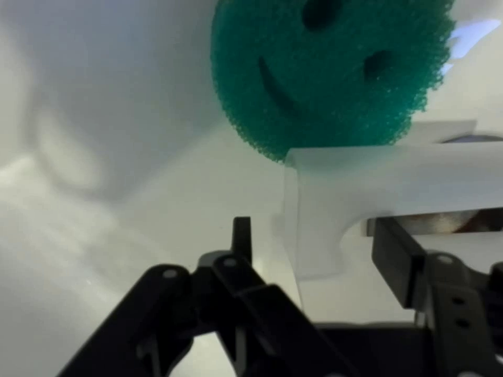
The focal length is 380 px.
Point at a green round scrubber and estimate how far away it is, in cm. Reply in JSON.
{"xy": [328, 64], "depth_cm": 15.3}
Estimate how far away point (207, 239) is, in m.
0.236
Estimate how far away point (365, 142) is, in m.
0.172
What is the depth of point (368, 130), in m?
0.169
